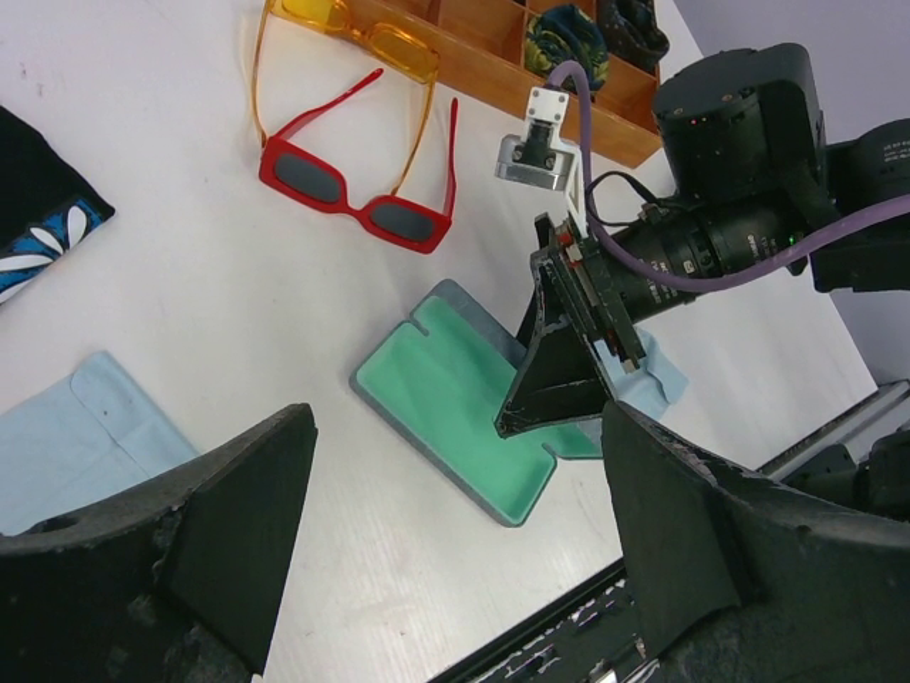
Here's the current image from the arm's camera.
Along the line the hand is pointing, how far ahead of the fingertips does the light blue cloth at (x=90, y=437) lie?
76 millimetres.
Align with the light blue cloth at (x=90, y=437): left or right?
Left.
